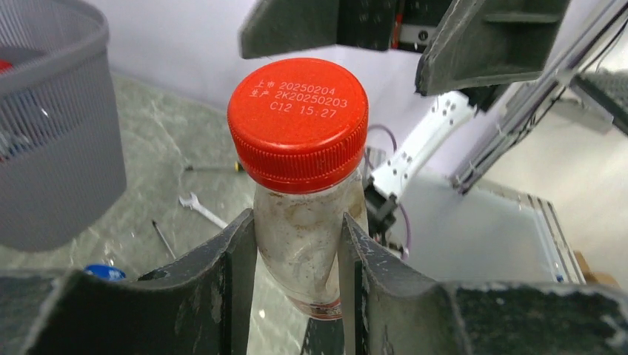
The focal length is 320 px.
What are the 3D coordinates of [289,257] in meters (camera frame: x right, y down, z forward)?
(-0.009, 0.031, 0.126)

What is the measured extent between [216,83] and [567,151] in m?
0.928

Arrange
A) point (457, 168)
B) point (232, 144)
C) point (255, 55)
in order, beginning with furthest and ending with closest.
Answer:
point (457, 168)
point (232, 144)
point (255, 55)

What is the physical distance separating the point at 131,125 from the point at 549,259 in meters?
0.994

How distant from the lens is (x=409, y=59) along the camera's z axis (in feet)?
2.141

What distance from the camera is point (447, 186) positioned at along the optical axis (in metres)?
0.820

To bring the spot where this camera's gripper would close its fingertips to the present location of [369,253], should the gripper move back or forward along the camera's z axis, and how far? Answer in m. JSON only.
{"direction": "back", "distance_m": 0.055}

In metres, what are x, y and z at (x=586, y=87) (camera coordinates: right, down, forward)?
(0.450, -0.151, 0.519)

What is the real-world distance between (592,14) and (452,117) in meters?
0.308

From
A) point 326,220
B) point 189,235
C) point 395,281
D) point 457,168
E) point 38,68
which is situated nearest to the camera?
point 395,281

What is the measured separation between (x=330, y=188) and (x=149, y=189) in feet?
1.907

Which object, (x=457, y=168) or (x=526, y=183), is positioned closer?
(x=457, y=168)

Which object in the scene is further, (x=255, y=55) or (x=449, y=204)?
(x=449, y=204)

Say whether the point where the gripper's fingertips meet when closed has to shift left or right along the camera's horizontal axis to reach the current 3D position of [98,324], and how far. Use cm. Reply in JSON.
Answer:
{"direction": "left", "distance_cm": 2.0}

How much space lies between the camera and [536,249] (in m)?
0.746

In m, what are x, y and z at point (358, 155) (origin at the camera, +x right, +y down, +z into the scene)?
(0.013, -0.007, 0.095)

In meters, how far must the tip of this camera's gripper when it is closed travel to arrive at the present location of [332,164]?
0.068

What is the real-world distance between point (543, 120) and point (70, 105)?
0.856m

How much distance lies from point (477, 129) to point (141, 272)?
74.2 centimetres

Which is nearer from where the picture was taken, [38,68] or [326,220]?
[326,220]

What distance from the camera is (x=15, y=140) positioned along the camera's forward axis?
1.112 ft

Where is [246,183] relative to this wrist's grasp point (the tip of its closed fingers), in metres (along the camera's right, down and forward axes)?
(-0.132, -0.010, 0.513)

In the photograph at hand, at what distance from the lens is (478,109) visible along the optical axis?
0.488m

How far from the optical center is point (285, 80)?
0.093 metres

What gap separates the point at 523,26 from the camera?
0.438 feet

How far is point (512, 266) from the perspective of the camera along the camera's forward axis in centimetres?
68.9

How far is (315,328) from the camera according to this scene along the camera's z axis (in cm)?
49.8
